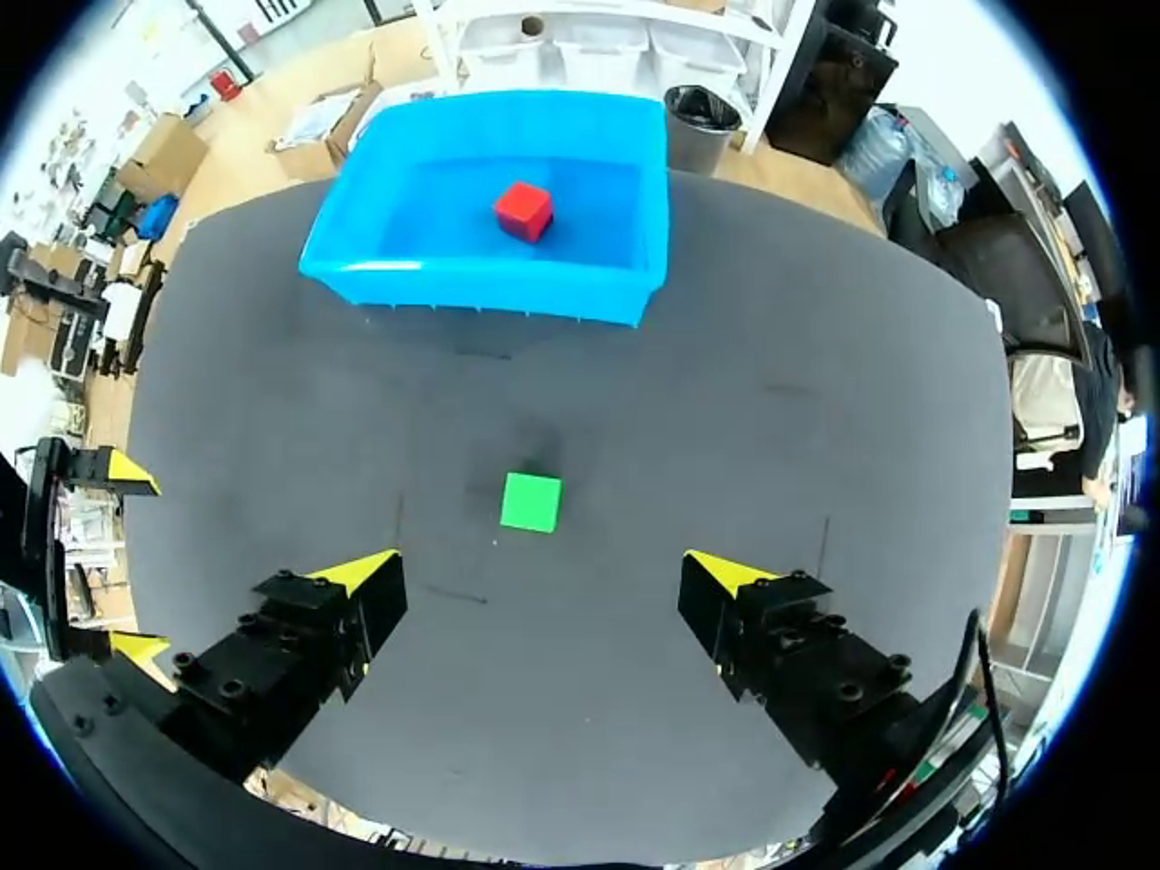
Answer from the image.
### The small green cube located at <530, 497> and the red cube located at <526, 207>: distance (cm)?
18.4 cm

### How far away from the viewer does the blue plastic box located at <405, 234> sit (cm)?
26.3 cm

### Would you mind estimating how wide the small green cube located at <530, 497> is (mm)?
30 mm

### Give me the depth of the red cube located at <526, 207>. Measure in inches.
8.8 in

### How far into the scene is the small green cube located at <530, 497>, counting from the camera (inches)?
8.0 in

